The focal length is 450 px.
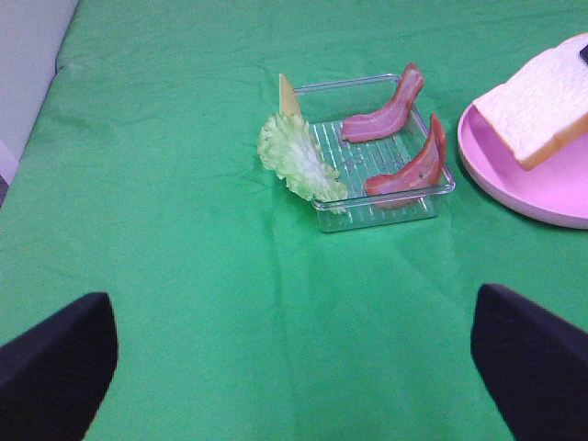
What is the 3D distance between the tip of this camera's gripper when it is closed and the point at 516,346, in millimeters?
53

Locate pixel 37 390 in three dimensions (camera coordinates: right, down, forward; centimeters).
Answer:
(-4.8, 3.6, 8.6)

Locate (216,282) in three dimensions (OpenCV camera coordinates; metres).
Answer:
(-0.070, 0.077, 0.422)

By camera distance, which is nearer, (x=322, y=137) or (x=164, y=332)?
(x=164, y=332)

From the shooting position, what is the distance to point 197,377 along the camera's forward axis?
1.196 ft

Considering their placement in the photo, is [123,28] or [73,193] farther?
[123,28]

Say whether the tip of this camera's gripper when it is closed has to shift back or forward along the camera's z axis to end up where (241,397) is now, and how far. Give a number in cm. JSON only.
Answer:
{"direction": "forward", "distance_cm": 23.1}

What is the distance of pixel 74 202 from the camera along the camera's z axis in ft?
1.642

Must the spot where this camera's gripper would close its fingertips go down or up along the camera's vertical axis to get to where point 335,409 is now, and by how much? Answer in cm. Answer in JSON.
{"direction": "down", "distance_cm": 12.5}

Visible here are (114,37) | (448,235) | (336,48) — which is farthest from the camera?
(114,37)

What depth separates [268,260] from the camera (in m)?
0.435

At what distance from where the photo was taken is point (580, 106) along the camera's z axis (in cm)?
39.0

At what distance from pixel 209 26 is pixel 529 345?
2.460 feet

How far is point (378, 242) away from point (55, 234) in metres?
0.330

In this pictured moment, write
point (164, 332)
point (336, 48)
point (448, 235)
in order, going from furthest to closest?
point (336, 48) > point (448, 235) > point (164, 332)

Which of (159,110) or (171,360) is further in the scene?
(159,110)

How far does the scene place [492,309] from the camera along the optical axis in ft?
0.364

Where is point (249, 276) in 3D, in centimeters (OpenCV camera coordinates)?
(-4.0, 7.1, 42.4)

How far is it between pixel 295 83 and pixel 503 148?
282mm

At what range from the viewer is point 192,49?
0.706m

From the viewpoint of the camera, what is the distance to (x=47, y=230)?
1.564 feet

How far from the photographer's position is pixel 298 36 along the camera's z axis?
0.713 metres

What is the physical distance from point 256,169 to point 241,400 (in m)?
0.253

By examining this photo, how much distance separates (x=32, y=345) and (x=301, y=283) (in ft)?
1.101

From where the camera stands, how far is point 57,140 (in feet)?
1.887

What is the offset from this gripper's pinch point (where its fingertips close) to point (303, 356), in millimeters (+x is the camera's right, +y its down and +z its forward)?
(10, 96, 249)

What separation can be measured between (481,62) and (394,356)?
0.452 meters
